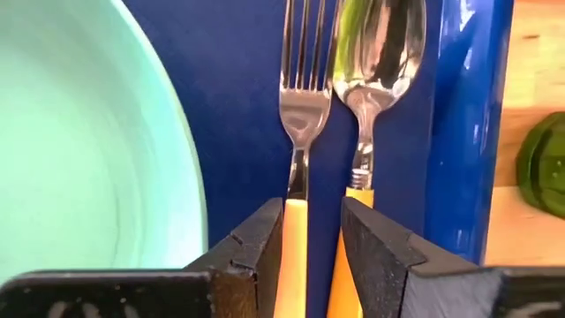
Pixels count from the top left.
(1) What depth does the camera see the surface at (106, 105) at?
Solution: approx. 0.120 m
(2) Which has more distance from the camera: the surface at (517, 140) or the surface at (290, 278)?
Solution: the surface at (517, 140)
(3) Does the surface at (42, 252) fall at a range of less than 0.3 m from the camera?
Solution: yes
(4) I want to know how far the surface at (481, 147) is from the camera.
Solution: approx. 0.137 m
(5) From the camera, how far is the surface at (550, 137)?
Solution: approx. 0.155 m
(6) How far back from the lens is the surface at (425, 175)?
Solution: approx. 0.153 m
